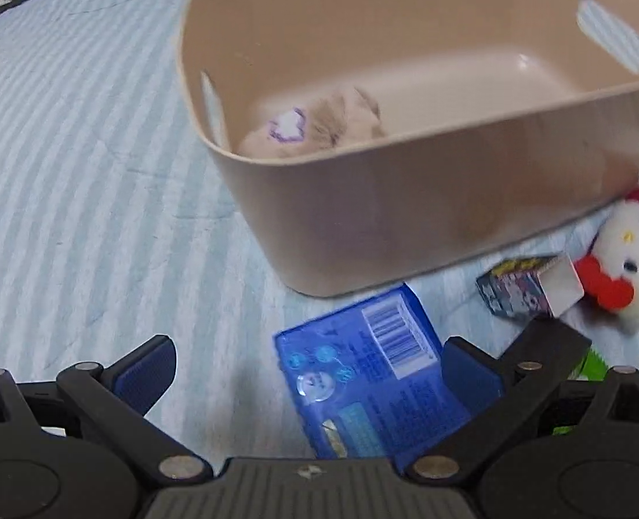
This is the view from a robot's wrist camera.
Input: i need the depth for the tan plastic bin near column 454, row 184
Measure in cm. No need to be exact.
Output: 16
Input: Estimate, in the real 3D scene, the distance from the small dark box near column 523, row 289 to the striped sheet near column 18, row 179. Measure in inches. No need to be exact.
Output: 14
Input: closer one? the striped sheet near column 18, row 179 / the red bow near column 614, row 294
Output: red bow
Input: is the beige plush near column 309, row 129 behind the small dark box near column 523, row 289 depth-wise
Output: Yes
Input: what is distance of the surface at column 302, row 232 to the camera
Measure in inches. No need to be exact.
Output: 7
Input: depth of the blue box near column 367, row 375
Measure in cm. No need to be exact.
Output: 17
